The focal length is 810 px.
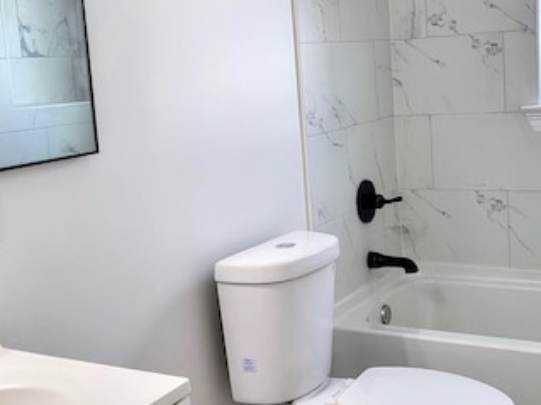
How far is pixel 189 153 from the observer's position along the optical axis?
2.25 metres

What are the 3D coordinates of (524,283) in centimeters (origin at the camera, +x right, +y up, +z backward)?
(101, -32, -316)

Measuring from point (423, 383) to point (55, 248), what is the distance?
3.65ft

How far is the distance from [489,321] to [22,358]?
83.4 inches

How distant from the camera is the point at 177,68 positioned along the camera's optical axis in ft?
7.21

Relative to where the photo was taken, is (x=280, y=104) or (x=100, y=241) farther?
(x=280, y=104)

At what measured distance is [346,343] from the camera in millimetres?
2843

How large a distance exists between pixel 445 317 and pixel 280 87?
4.17ft

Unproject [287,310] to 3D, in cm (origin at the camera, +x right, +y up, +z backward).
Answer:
(5, -30, -223)

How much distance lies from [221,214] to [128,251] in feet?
1.33

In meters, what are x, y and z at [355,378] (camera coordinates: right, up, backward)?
(0.28, -0.57, -2.62)

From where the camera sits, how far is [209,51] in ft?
7.61

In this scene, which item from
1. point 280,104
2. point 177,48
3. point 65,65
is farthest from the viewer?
point 280,104

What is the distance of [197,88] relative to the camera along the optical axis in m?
2.27

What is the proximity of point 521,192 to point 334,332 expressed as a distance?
0.98m

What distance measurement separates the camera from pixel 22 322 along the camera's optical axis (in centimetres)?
177

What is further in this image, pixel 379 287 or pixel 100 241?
pixel 379 287

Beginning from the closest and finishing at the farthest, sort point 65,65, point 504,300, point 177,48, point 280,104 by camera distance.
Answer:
point 65,65
point 177,48
point 280,104
point 504,300

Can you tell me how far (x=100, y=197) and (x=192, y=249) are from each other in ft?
1.29

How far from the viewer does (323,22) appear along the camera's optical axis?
2.86 m

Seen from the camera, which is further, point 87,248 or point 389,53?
point 389,53

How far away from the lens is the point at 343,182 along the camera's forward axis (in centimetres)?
303

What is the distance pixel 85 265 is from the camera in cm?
192
